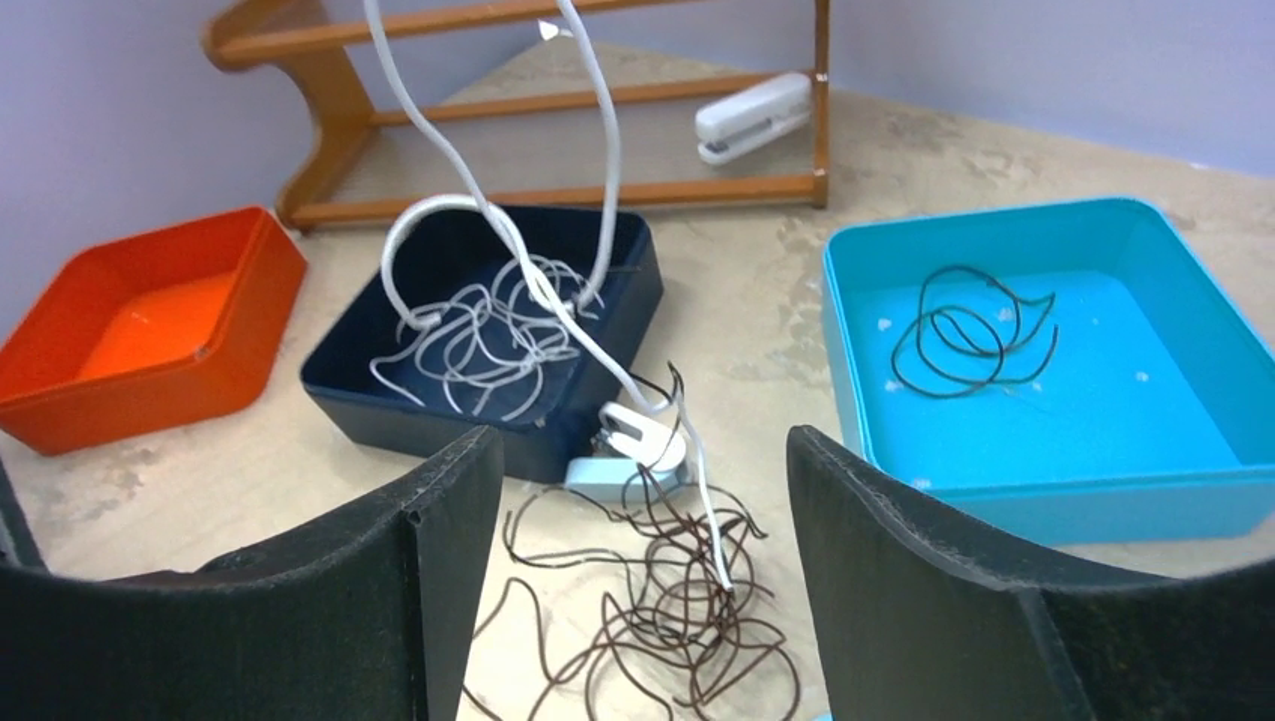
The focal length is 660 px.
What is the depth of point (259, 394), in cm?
48.2
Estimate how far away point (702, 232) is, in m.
0.511
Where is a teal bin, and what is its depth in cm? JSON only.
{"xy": [1113, 451], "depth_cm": 33.1}
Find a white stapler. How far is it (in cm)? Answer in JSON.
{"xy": [751, 119], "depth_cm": 51.4}
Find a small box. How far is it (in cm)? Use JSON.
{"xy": [148, 337], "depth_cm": 55.6}
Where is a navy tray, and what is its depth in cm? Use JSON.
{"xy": [453, 254], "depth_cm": 51.9}
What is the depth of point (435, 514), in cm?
10.1
